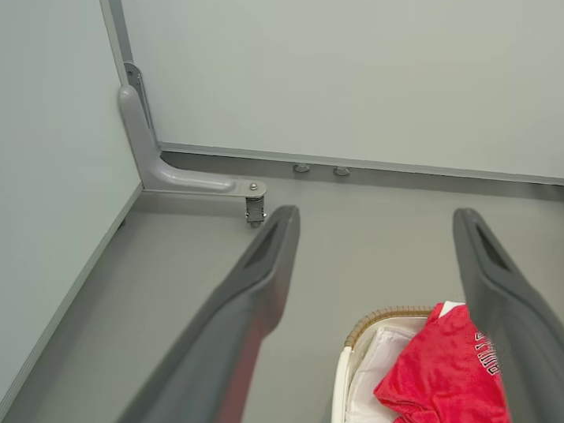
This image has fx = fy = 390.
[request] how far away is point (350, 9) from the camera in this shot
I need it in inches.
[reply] About 23.9 inches
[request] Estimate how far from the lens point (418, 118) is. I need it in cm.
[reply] About 71.4 centimeters
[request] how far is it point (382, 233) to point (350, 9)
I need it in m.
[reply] About 0.407 meters
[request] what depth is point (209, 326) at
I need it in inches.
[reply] About 2.9 inches
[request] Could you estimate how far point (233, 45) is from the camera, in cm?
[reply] About 67.3 centimeters
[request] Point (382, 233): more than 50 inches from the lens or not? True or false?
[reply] False
